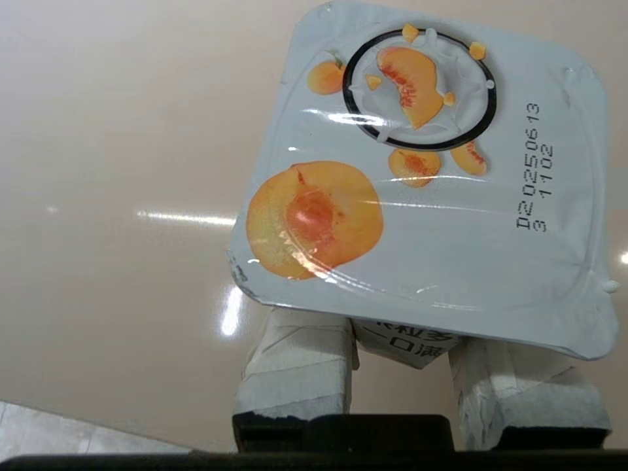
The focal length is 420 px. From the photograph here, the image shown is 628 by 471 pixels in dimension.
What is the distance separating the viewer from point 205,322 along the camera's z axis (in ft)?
0.702

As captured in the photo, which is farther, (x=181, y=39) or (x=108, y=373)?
(x=181, y=39)

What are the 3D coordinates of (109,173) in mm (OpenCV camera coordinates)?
(-120, -37, 264)

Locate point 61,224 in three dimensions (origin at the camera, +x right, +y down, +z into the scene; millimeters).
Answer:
(-147, -7, 264)

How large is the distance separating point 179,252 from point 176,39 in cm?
14.3

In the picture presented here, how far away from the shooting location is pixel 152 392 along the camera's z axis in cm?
21.2

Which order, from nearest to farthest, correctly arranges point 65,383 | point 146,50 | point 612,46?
point 612,46 → point 65,383 → point 146,50

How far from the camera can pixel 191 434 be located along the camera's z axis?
20.0 cm

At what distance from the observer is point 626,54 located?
7.14 inches

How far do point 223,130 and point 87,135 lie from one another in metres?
0.096

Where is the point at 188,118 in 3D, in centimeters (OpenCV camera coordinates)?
(-7.2, -6.8, 25.6)

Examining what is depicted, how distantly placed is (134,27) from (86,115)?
0.224ft

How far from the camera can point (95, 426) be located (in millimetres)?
218

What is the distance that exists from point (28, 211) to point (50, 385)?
10.8 centimetres

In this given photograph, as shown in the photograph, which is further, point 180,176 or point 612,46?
point 180,176

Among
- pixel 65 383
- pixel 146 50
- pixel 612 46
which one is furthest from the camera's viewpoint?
pixel 146 50

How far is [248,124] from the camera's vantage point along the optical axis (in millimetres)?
241

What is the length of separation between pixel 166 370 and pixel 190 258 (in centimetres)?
5.6

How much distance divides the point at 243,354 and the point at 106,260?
100mm

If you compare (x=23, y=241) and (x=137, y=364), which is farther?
(x=23, y=241)

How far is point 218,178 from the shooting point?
9.31 inches

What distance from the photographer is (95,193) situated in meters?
0.262

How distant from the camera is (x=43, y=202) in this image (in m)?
0.274
